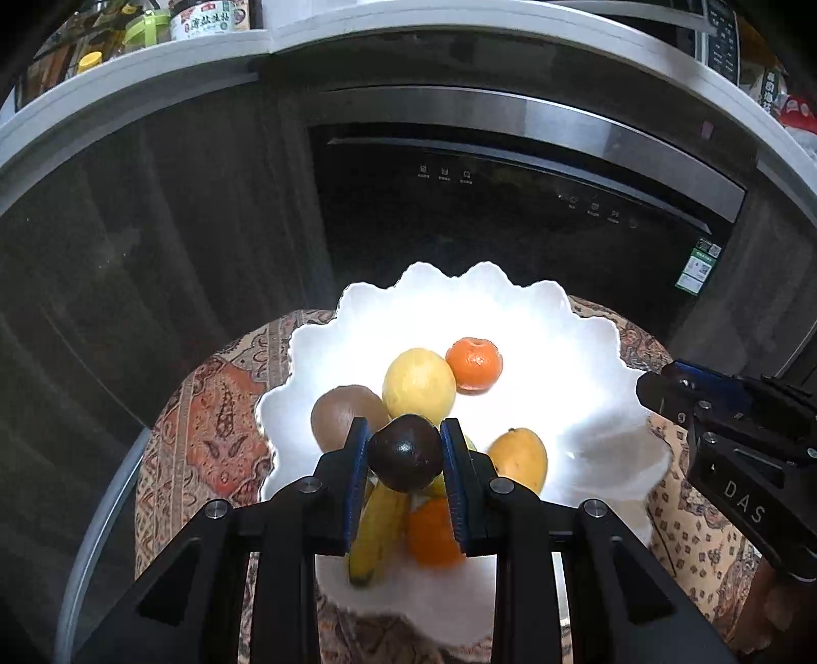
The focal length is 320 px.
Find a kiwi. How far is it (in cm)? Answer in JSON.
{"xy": [339, 410], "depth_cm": 19.2}
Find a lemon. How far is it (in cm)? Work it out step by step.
Location: (418, 382)
Opposite edges: (384, 378), (456, 392)
Size in pixels = √((456 - 384)² + (392 - 378)²) = 73 px
Actual size ≈ 5.2 cm
Depth = focal length · actual size / size in pixels = 320 · 5.2 / 73 = 22.8 cm
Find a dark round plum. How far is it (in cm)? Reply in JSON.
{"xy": [407, 452], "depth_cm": 10.4}
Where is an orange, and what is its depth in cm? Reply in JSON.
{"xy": [430, 531], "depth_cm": 16.0}
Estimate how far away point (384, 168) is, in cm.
37.0
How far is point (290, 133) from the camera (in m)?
0.363
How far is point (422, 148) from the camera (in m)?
0.332
